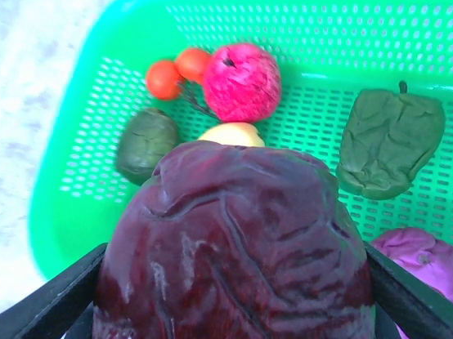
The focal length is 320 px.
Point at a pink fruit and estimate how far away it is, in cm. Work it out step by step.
Position in the image: (242, 82)
Edge pixels: (242, 43), (242, 121)
Apparent size = 121 - 43 = 78 px
Actual size ≈ 6.5 cm
Distance = focal length × actual size / apparent size = 320 × 6.5 / 78 = 26.7 cm
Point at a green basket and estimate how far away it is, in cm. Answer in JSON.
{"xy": [343, 33], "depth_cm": 24.7}
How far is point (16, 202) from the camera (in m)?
0.407
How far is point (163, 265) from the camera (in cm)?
6.5
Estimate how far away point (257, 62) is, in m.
0.259
